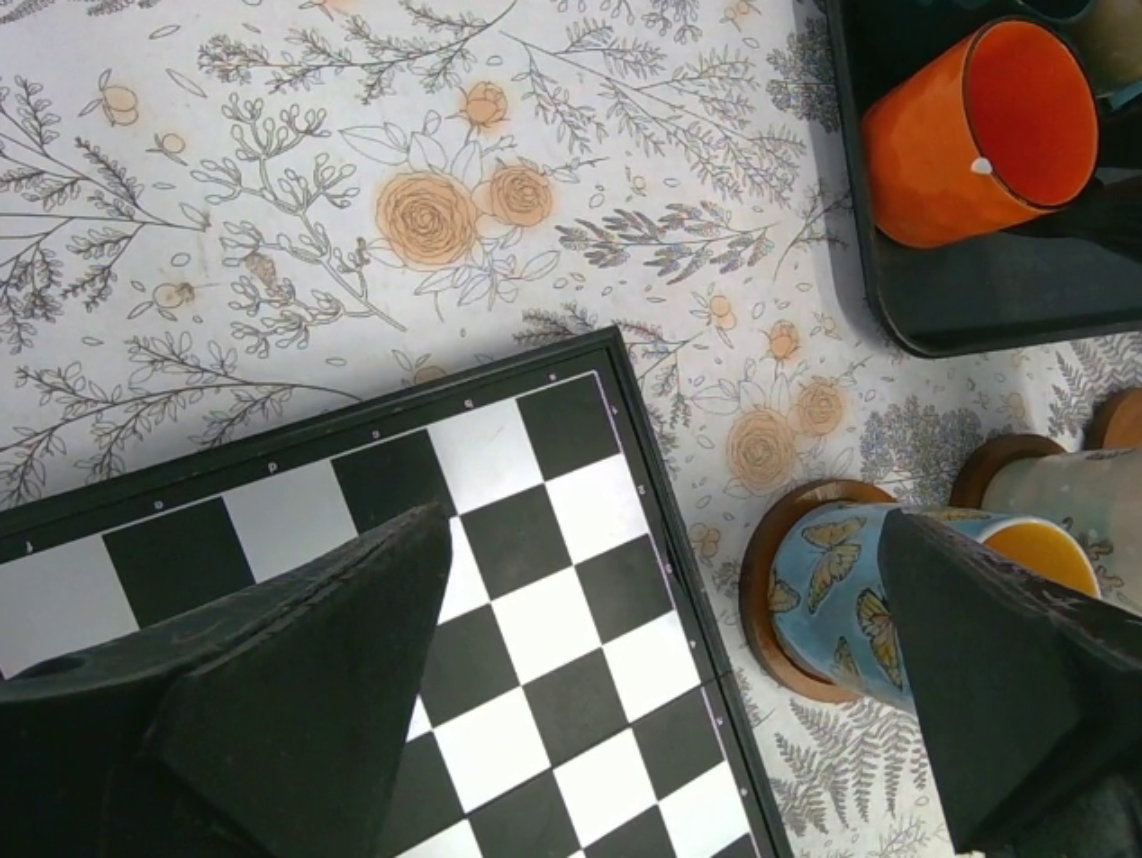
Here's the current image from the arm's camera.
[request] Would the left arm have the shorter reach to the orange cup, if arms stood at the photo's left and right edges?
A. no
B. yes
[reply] A
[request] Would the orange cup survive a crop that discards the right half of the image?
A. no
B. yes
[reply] A
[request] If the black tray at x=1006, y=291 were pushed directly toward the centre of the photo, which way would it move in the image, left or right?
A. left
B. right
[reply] A
